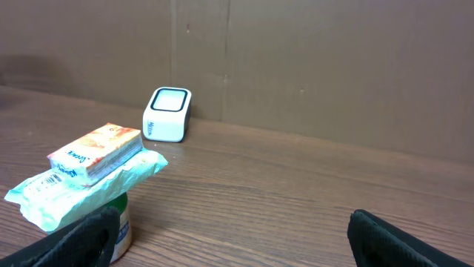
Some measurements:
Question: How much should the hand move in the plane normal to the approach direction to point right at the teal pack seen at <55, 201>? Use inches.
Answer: left: 6.1 in, then down: 2.7 in

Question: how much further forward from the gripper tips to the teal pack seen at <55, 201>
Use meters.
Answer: roughly 0.089 m

